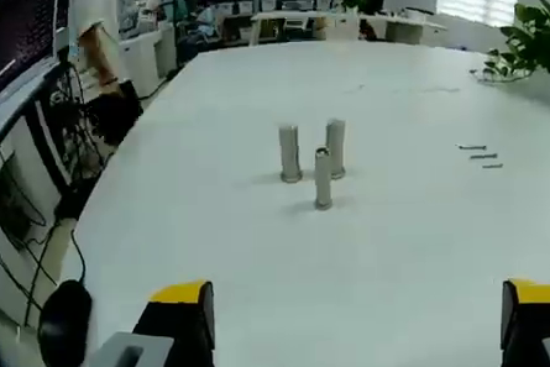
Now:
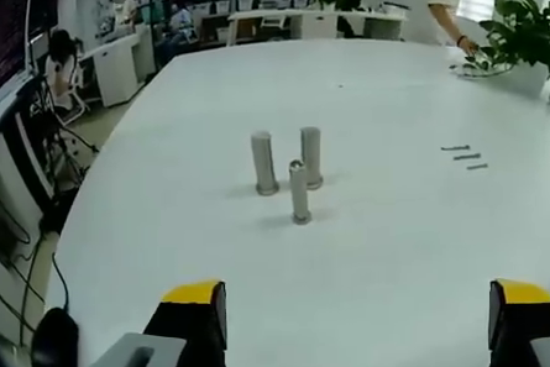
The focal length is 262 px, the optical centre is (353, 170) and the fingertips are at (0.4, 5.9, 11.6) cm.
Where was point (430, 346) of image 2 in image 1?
[442, 341]
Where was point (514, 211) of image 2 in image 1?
[527, 212]
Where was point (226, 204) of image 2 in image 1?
[250, 192]
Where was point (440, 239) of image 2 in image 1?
[454, 233]
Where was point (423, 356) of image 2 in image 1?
[434, 351]
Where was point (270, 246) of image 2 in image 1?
[290, 232]
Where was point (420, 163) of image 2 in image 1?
[437, 162]
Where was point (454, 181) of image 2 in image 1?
[469, 179]
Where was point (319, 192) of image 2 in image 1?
[342, 181]
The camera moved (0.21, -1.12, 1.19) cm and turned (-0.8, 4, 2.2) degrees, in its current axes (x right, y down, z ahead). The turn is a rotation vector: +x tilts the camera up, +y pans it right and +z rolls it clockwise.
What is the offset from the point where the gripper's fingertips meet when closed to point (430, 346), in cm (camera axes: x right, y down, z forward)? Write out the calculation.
Same point in image 1: (442, 341)
Lens distortion: too large to triangulate
Estimated depth ≈ 15.2 cm
Right of the camera ≈ 5.6 cm
Down from the camera ≈ 12.7 cm
Offset = (right, down, depth) − fingertips = (5.6, 12.7, 15.2) − (0.4, 5.9, 11.6) = (5.2, 6.8, 3.6) cm
Between the fingers? no
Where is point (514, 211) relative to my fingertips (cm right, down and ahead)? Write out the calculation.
Same point in image 1: (527, 212)
Lens distortion: too large to triangulate
Estimated depth ≈ 27.1 cm
Right of the camera ≈ 19.5 cm
Down from the camera ≈ 5.0 cm
Offset = (right, down, depth) − fingertips = (19.5, 5.0, 27.1) − (0.4, 5.9, 11.6) = (19.1, -0.9, 15.5) cm
Between the fingers? no
